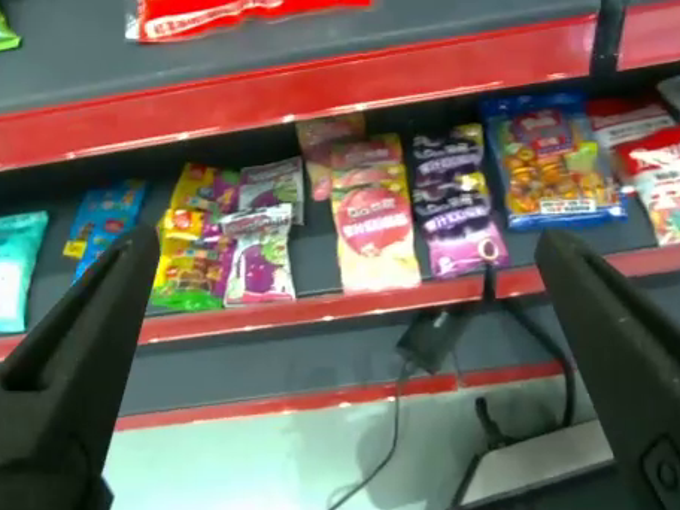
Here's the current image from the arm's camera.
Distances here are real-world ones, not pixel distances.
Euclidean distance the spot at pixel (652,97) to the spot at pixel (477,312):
50.5cm
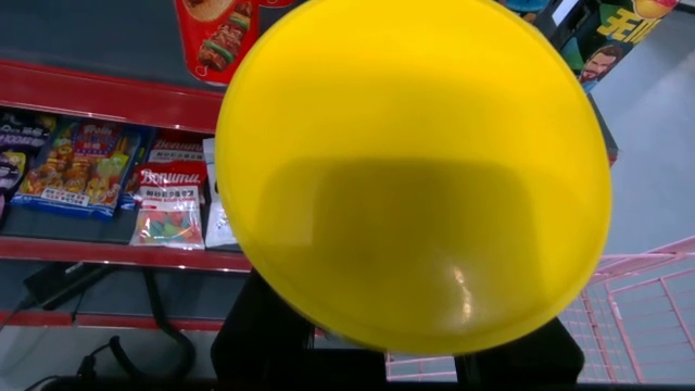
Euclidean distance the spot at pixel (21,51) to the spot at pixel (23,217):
46.3cm
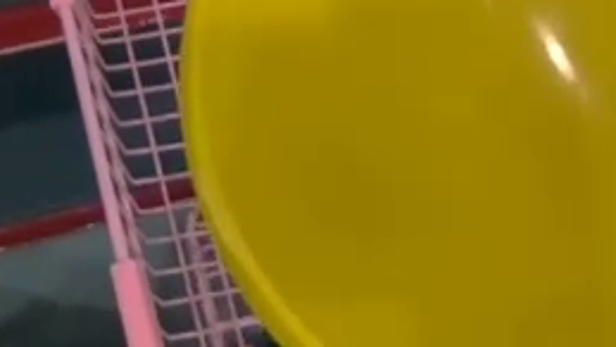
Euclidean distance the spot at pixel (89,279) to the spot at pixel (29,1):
51.9cm
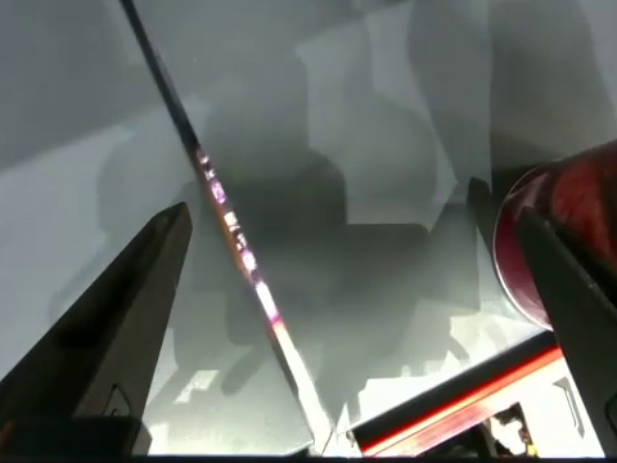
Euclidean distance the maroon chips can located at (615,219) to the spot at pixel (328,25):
12.1cm
